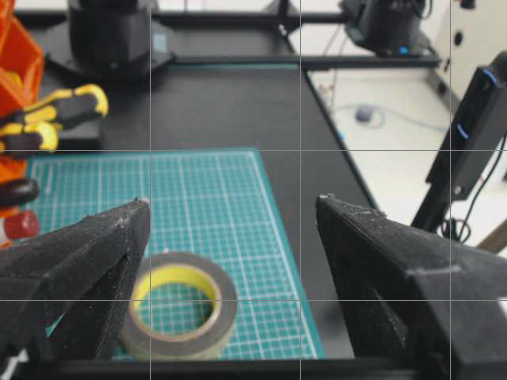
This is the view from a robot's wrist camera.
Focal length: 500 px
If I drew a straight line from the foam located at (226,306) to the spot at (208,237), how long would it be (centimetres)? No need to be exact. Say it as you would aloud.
eleven centimetres
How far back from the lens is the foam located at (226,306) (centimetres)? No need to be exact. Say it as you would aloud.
forty-seven centimetres
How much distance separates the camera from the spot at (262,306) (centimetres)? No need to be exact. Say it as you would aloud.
fifty-one centimetres
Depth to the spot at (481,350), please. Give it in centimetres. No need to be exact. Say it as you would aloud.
eight centimetres
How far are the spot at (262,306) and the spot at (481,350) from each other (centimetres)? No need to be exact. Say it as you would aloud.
forty-four centimetres
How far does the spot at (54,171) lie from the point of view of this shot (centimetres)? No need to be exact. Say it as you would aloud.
sixty-one centimetres
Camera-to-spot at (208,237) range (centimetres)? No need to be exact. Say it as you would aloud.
fifty-seven centimetres
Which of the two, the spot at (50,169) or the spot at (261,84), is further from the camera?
the spot at (261,84)
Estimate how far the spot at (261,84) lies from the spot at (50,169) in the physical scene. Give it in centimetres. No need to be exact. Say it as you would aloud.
thirty-five centimetres
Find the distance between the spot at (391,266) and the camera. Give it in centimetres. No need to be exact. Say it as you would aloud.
ten centimetres
